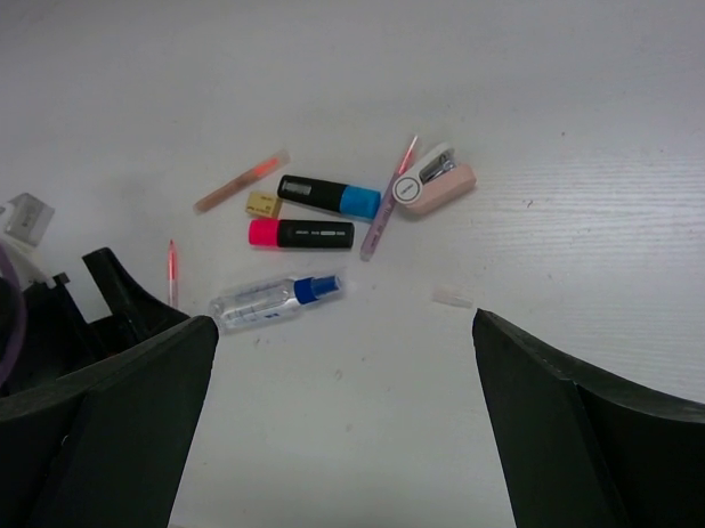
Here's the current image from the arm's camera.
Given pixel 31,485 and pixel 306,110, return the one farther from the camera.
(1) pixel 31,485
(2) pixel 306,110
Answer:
(2) pixel 306,110
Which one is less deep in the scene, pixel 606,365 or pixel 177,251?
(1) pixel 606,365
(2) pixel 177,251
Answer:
(1) pixel 606,365
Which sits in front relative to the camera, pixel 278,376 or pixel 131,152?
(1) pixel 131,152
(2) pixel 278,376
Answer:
(2) pixel 278,376
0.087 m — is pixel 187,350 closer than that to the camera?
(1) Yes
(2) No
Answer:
(2) No
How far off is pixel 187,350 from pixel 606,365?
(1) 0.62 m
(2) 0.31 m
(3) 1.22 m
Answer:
(2) 0.31 m
